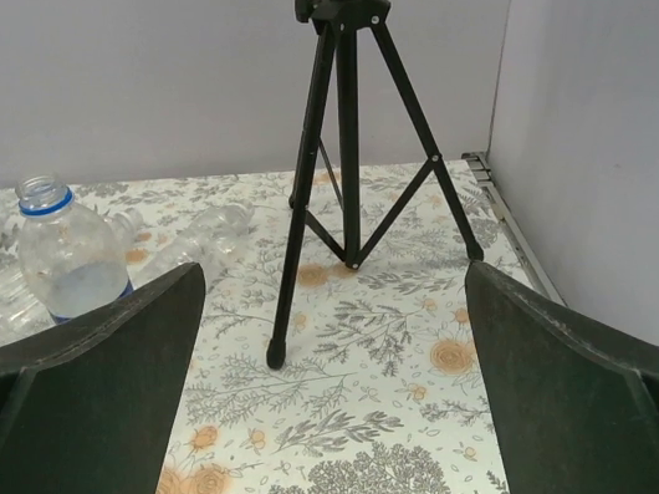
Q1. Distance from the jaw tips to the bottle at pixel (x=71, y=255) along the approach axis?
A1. 10 cm.

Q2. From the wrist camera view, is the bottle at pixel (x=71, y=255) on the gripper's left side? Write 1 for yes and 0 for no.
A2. 1

